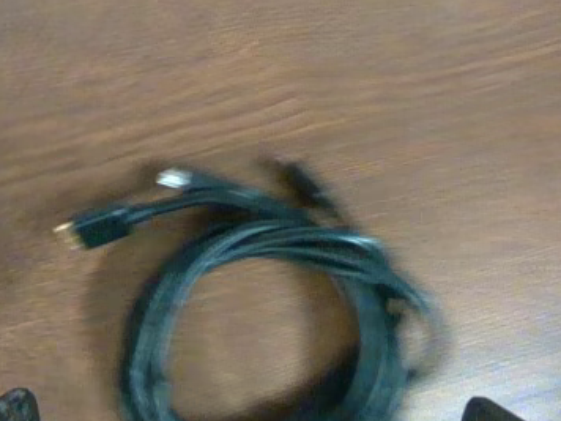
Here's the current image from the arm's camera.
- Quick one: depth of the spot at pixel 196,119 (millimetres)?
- 237 millimetres or so.
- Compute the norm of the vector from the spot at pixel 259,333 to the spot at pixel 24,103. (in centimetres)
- My estimate is 14 centimetres.
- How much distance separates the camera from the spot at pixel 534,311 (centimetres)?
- About 24 centimetres from the camera.
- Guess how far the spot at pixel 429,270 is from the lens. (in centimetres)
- 24 centimetres.
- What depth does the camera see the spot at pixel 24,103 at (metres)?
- That's 0.22 metres.
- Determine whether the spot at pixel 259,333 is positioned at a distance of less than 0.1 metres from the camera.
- no
